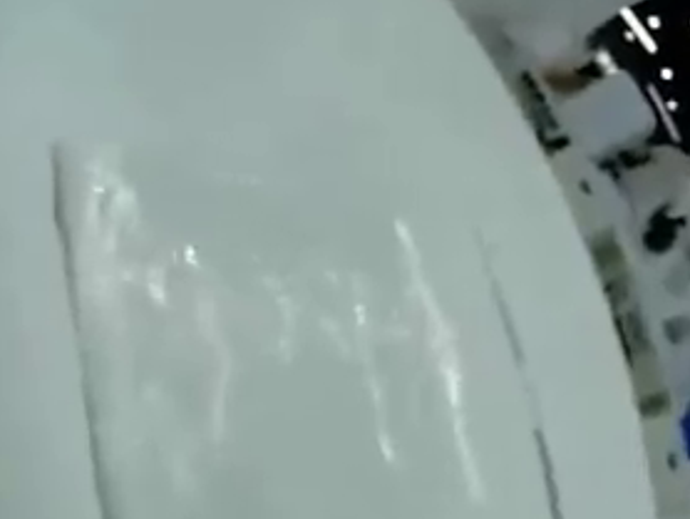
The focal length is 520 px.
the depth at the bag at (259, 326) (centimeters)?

20.2 cm

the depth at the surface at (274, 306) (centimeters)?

21.3 cm

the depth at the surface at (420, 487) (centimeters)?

23.8 cm

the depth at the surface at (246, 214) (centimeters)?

22.6 cm

